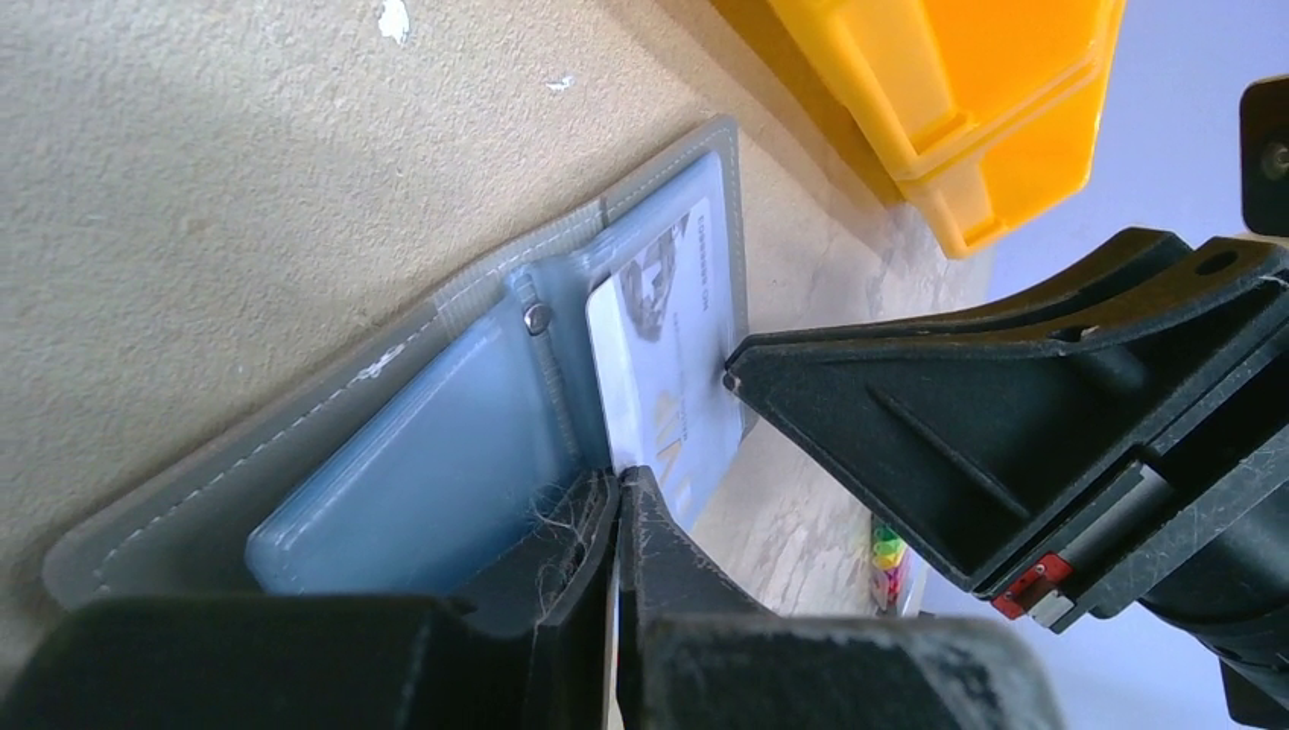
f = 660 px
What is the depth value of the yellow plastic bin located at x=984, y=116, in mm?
The image puts the yellow plastic bin located at x=984, y=116 at a depth of 209 millimeters.
